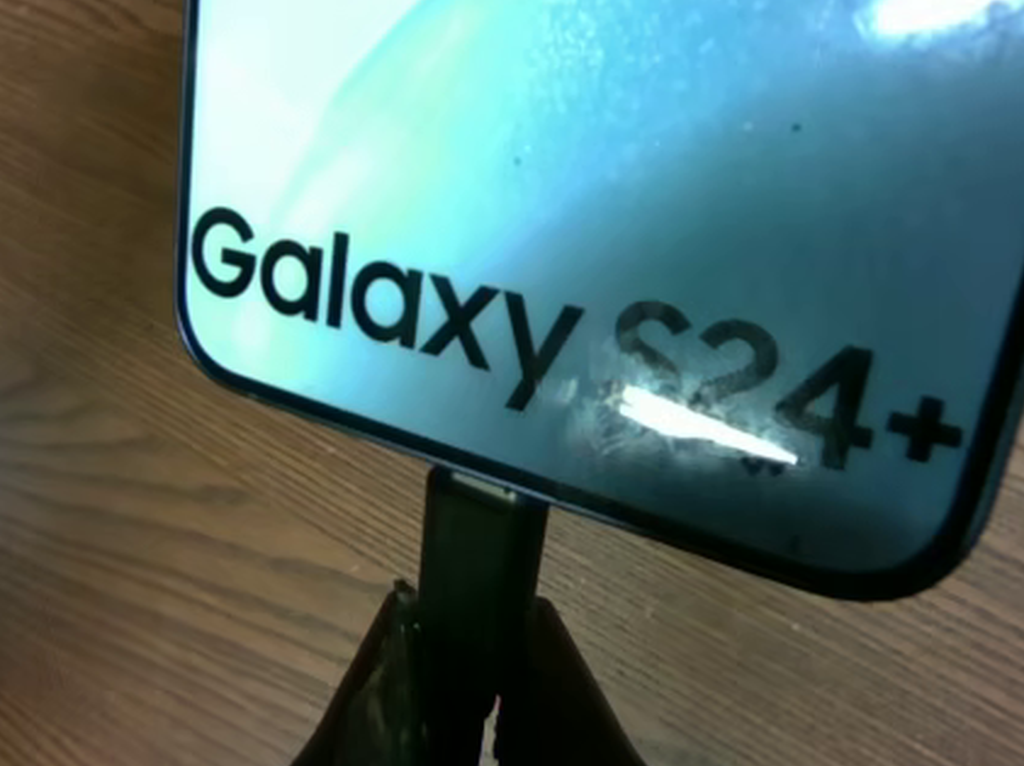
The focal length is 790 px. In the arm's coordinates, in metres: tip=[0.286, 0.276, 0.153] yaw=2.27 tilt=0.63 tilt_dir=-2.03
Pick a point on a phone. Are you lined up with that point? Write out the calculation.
Phone: at (636, 178)
Going straight down, the gripper lands at: (640, 527)
Offset right in the image ≈ 0.021 m
Offset up in the image ≈ 0.042 m
Image right, in the arm's axes = (cos(yaw), sin(yaw)) = (cos(2.27), sin(2.27)) = (-0.644, 0.765)
Image up, in the arm's axes = (-sin(yaw), cos(yaw)) = (-0.765, -0.644)
Move = offset right × image right + offset up × image up = 0.021 × (-0.644, 0.765) + 0.042 × (-0.765, -0.644) = (-0.046, -0.011) m
Goal = tip + move = (0.286, 0.276) + (-0.046, -0.011) = (0.240, 0.265) m
Length of the move = √((-0.046)² + (-0.011)²) = 0.047 m
Lined up (within 0.02 m)? 0.047 ≥ 0.02, so no
